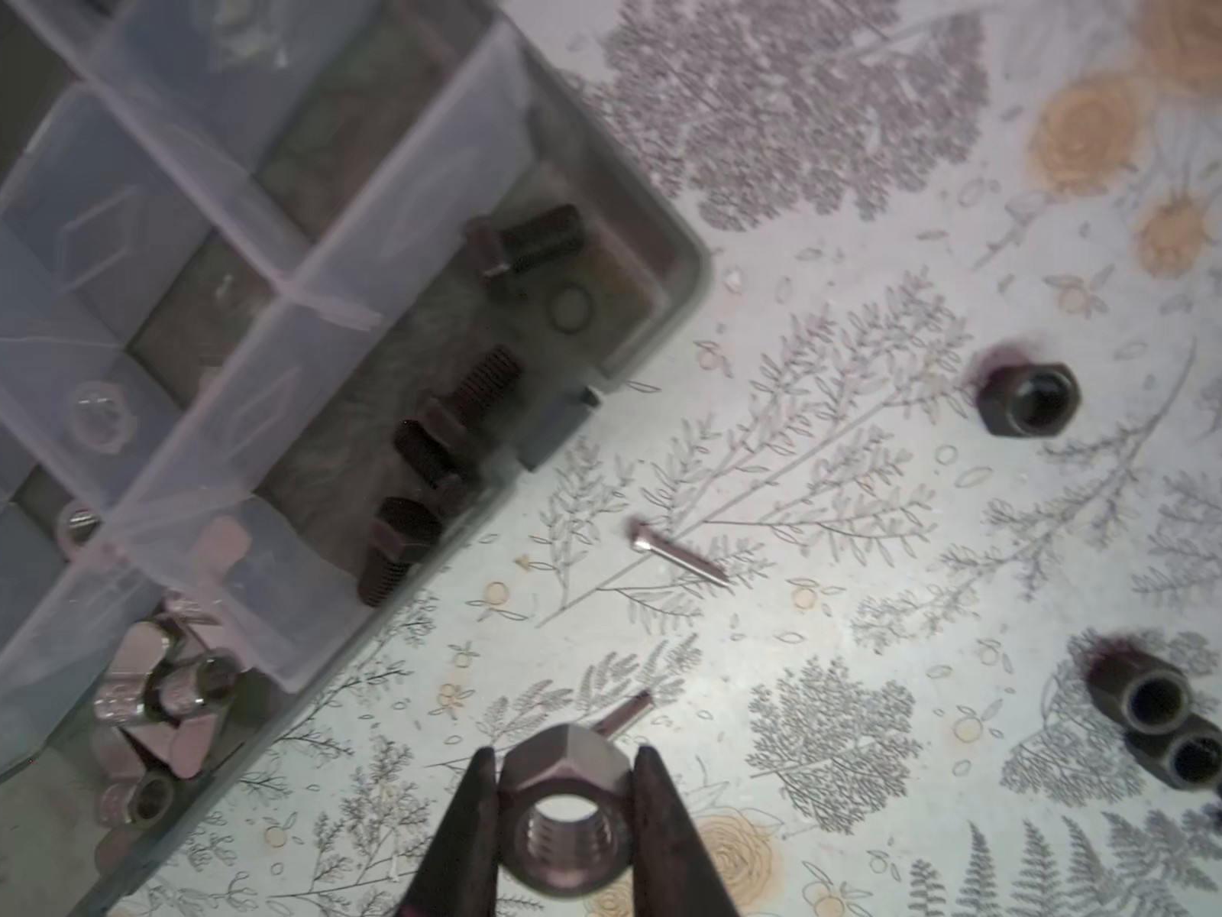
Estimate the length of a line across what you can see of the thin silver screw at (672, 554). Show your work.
Physical size ≈ 3.9 cm
Edges: (624, 525), (727, 587)
Apparent size = √((727 - 624)² + (587 - 525)²) = 120 px
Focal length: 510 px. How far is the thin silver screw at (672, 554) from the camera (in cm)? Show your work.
Depth = focal length · physical size / apparent size = 510 · 3.9 / 120 = 16.6 cm
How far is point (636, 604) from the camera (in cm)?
17.8
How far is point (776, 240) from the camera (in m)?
0.158
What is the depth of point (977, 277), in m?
0.155
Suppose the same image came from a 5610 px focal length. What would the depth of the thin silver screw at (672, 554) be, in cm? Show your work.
Depth = focal length · physical size / apparent size = 5610 · 3.9 / 120 = 182.3 cm
